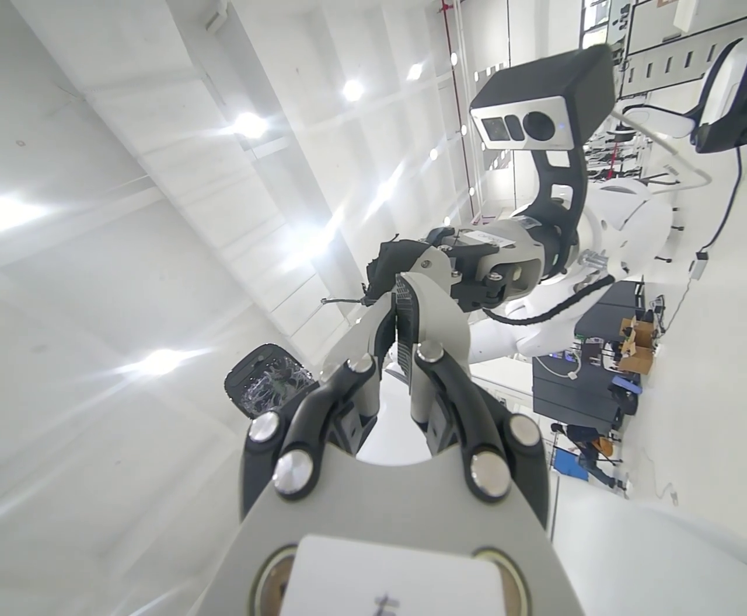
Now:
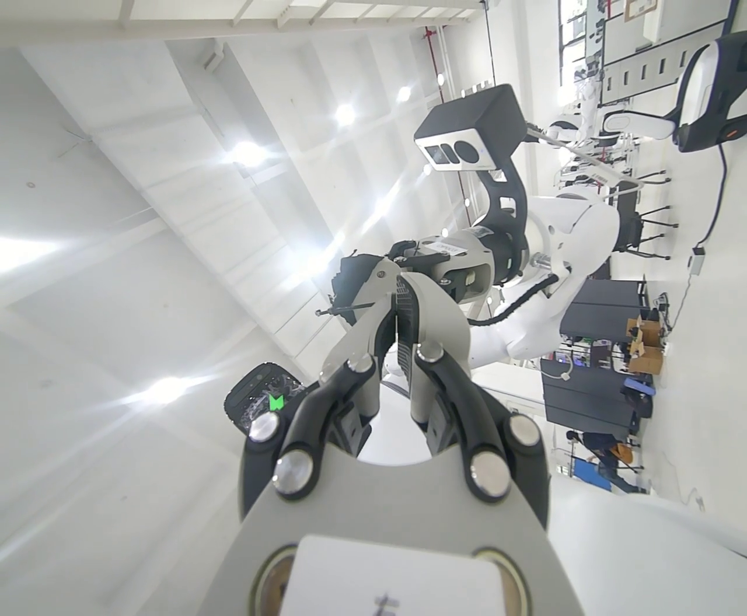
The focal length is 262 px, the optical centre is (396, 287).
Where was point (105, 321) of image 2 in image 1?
[99, 290]
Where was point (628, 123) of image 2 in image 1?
[647, 119]
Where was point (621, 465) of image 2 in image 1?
[600, 458]
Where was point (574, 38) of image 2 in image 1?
[596, 23]
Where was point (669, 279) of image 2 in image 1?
[668, 282]
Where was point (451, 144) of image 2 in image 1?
[521, 116]
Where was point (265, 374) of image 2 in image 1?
[267, 355]
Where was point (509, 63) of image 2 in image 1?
[526, 46]
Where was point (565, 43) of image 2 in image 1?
[586, 28]
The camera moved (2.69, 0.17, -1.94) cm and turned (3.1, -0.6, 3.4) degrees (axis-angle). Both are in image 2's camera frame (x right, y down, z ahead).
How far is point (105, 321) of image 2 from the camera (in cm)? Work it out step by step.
Match in image 1: (99, 290)
Lens distortion: small
Without the rotation = (99, 290) rotated by (-3.1, 0.6, -3.4) degrees = (105, 321)
Shift in x = 105 − 105 = 0 px, too small to triangulate
Depth by eye ≈ 330.0 cm
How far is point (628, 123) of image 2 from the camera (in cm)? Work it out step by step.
Match in image 1: (647, 119)
Lens distortion: small
Without the rotation = (647, 119) rotated by (-3.1, 0.6, -3.4) degrees = (634, 123)
Shift in x = 634 − 628 = 6 px, too small to triangulate
Depth by eye ≈ 213.8 cm
